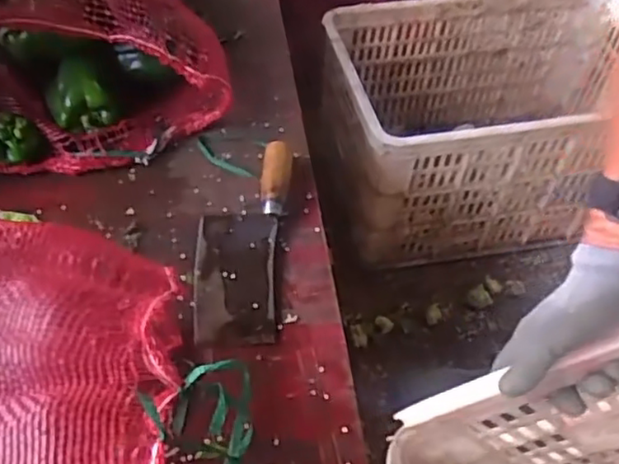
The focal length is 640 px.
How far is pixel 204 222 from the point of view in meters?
0.719

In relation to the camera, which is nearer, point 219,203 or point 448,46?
point 219,203

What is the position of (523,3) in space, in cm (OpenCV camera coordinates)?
(40.3, -43.2, 127.9)

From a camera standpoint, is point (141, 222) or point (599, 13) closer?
point (141, 222)

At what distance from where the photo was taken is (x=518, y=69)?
1.418 metres

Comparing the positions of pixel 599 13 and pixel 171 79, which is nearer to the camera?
pixel 171 79

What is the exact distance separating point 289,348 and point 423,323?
0.542 meters

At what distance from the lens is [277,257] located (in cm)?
70.5

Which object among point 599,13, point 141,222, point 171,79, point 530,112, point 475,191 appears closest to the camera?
point 141,222

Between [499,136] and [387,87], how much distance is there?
40.9 centimetres

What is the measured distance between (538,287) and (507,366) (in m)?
0.717

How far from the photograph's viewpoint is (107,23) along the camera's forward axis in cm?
79.5

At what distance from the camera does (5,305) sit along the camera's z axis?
20.07 inches

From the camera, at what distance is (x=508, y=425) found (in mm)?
586

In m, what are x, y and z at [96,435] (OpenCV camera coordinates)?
(-0.148, 0.142, 0.435)

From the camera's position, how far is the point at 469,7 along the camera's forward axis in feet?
4.145

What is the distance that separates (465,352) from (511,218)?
0.938 feet

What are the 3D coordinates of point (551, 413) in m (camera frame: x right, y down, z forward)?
(0.207, 0.157, 0.574)

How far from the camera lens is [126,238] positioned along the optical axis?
0.704m

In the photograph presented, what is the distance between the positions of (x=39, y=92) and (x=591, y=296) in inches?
27.61

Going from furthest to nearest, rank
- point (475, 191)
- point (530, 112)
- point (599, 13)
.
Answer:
point (530, 112) > point (599, 13) > point (475, 191)

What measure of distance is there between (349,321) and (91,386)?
2.243 ft

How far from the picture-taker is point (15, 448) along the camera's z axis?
0.427m
